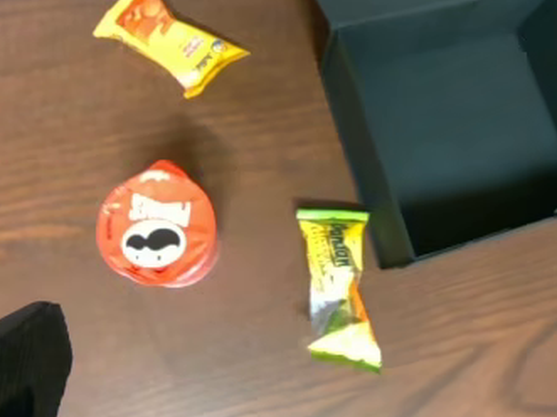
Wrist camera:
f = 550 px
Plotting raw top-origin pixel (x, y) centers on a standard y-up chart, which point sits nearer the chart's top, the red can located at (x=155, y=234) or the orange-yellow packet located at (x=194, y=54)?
the red can
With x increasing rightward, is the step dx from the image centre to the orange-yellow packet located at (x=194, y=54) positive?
no
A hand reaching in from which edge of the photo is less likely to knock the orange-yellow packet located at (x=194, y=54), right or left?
right
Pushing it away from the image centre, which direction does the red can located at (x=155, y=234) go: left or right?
left
